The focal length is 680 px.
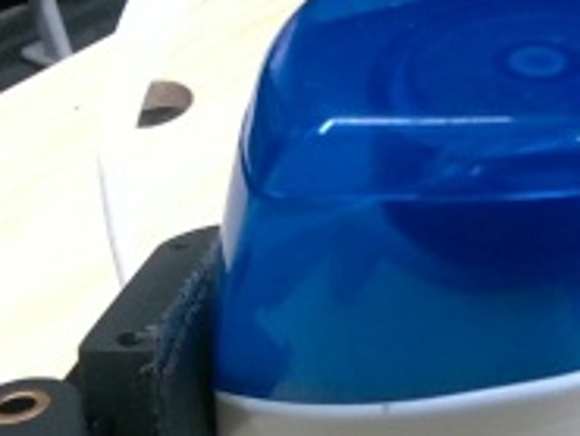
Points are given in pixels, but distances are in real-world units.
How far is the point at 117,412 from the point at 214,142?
288 mm

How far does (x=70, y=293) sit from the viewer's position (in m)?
0.281

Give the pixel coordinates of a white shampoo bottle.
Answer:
[487,293]

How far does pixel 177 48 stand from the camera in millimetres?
429

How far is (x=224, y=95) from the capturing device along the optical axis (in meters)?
0.385

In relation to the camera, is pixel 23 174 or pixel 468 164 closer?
pixel 468 164

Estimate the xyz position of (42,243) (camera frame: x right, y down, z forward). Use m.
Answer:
(-0.105, 0.011, 0.305)

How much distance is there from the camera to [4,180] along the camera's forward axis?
34.2 cm

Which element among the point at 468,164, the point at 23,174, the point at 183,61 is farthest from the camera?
the point at 183,61

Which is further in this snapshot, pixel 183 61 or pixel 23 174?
pixel 183 61

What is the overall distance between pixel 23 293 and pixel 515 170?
0.263m

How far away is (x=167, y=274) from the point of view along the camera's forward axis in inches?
3.37

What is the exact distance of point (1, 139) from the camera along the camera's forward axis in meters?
0.369

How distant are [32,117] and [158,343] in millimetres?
343

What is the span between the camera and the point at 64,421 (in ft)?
0.213

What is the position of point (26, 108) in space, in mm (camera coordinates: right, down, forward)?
(-143, -60, 392)

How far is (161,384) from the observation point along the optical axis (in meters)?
0.071

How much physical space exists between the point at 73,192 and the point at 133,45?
23.1 centimetres
